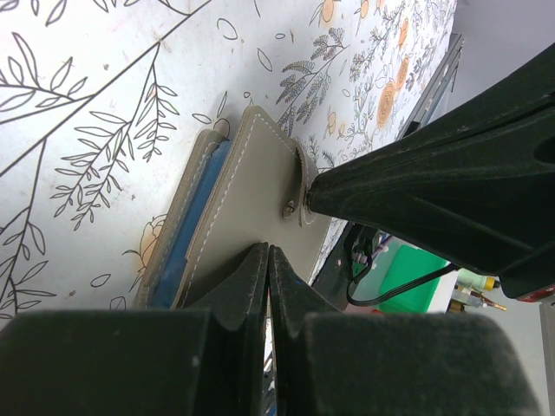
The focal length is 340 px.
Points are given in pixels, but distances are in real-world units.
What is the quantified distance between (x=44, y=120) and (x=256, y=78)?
0.080m

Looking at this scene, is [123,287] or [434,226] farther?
[434,226]

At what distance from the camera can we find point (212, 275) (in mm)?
121

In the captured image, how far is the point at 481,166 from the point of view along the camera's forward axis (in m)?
0.101

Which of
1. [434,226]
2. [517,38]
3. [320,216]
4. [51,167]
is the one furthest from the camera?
[517,38]

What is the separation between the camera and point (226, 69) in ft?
0.389

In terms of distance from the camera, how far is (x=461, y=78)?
0.534 m

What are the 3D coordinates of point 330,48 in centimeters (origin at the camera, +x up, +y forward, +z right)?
(8.5, 17.7, 3.1)

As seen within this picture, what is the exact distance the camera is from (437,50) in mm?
394

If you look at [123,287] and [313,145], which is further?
[313,145]

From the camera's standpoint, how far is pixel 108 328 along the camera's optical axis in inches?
1.29

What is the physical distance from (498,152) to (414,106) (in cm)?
31.2

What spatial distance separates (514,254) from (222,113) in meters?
0.120

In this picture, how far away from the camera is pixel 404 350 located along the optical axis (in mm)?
32

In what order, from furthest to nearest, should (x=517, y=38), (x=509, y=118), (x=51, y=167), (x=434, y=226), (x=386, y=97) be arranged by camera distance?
(x=517, y=38)
(x=386, y=97)
(x=434, y=226)
(x=509, y=118)
(x=51, y=167)

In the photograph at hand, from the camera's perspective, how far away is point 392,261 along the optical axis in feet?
1.947

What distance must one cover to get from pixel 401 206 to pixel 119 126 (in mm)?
98

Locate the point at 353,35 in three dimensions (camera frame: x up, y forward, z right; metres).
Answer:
(0.102, 0.195, 0.047)

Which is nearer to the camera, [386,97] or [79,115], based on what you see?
[79,115]

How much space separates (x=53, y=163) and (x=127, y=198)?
0.024m

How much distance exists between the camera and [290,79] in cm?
15.5

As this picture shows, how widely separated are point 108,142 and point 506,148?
11.3 cm

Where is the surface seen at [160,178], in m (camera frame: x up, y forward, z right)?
(0.010, 0.109, -0.035)
